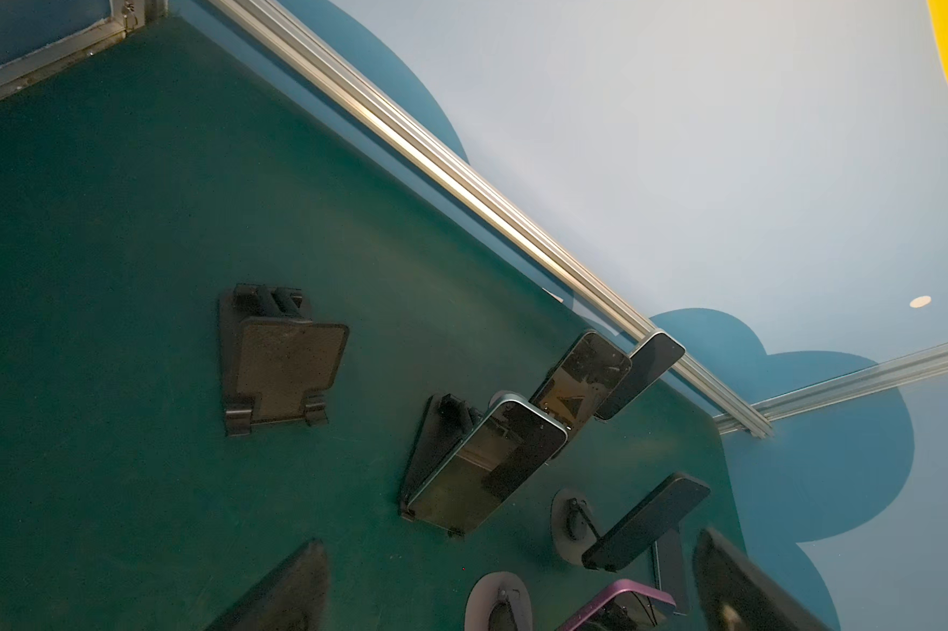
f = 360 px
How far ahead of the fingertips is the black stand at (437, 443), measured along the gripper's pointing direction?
23.4 cm
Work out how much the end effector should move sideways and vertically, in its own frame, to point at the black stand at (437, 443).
Left by 7.1 cm, then down by 17.1 cm
